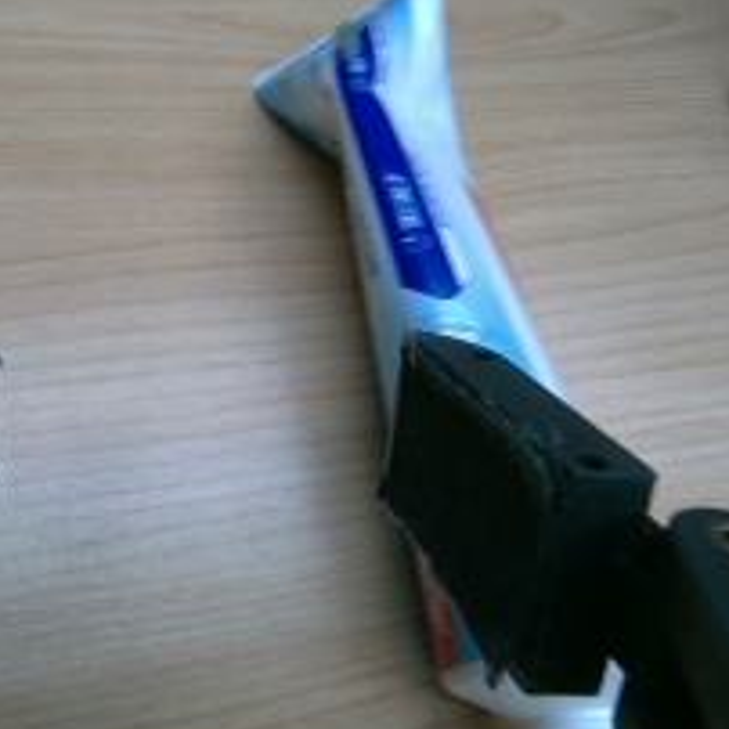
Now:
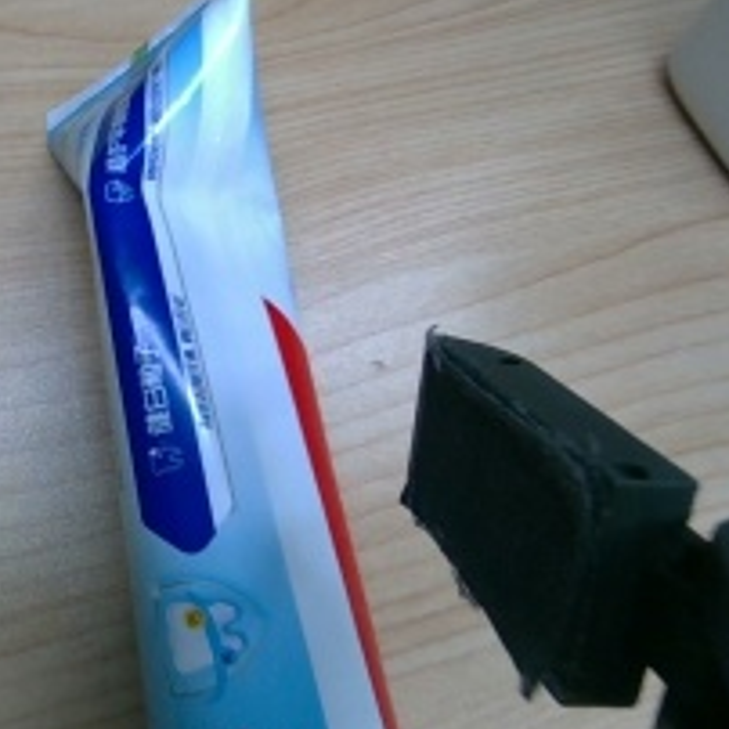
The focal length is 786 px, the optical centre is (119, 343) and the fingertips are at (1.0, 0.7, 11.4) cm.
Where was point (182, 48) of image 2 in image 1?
[393, 10]
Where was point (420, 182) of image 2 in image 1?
[547, 152]
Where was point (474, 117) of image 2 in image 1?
[588, 114]
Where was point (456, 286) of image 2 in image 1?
[582, 224]
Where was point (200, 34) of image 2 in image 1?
[407, 0]
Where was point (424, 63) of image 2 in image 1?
[543, 74]
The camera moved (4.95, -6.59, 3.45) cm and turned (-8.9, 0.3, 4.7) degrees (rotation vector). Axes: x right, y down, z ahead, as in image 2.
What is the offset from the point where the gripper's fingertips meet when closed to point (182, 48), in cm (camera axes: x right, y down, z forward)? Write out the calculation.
Match in image 1: (393, 10)
Lens distortion: small
Corrected for the turn = (393, 10) rotated by (8.9, -0.3, -4.7) degrees = (376, -169)
Parallax in y = -169 − 48 = -217 px
Pixels from centre = -169 − 343 = -512 px
Depth = (focal length × move down − pixels from centre × move ahead) ÷ parallax = (786 × (-6.59) − (-512) × 3.45) ÷ (-217) = (-5179.74 − (-1766.4)) ÷ (-217) = -3413.34 ÷ (-217) = 15.7 cm
Right of the camera = (x − centre x) × depth ÷ focal length = (182 − 119) × 15.7 ÷ 786 = 1.3 cm
Down from the camera = (y − centre y) × depth ÷ focal length = (48 − 343) × 15.7 ÷ 786 = -5.9 cm
Offset = (right, down, depth) − fingertips = (1.3, -5.9, 15.7) − (1.0, 0.7, 11.4) = (0.3, -6.6, 4.3) cm
If I closed now, would that point be between the fingertips? no
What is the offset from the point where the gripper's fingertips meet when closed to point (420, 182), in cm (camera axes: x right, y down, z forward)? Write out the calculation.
Match in image 1: (547, 152)
Lens distortion: small
Corrected for the turn = (547, 152) rotated by (8.9, -0.3, -4.7) degrees = (542, -20)
Parallax in y = -20 − 182 = -202 px
Pixels from centre = -20 − 343 = -363 px
Depth = (focal length × move down − pixels from centre × move ahead) ÷ parallax = (786 × (-6.59) − (-363) × 3.45) ÷ (-202) = (-5179.74 − (-1252.35)) ÷ (-202) = -3927.39 ÷ (-202) = 19.4 cm
Right of the camera = (x − centre x) × depth ÷ focal length = (420 − 119) × 19.4 ÷ 786 = 7.4 cm
Down from the camera = (y − centre y) × depth ÷ focal length = (182 − 343) × 19.4 ÷ 786 = -4.0 cm
Offset = (right, down, depth) − fingertips = (7.4, -4.0, 19.4) − (1.0, 0.7, 11.4) = (6.4, -4.7, 8.0) cm
If I closed now, would that point be between the fingertips? no
